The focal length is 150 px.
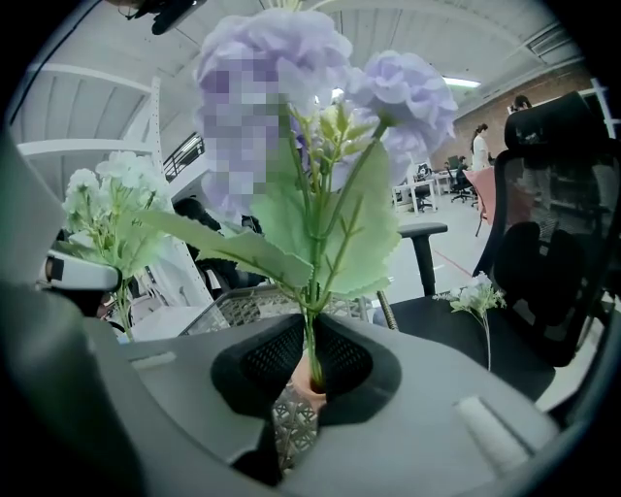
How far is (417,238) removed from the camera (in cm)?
43.9

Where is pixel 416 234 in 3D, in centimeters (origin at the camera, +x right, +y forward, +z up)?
(34.6, 42.3, 3.6)

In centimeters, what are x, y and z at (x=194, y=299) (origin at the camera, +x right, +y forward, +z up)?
(-64.4, 64.3, -29.7)

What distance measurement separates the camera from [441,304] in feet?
1.219

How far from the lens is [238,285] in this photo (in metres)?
0.983

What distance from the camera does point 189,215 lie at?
2.470 ft

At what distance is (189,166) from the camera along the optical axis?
120.38 inches

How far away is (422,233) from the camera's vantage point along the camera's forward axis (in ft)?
1.367

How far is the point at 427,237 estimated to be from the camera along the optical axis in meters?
0.431

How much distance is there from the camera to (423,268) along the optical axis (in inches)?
18.42

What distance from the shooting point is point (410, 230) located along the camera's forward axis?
424mm
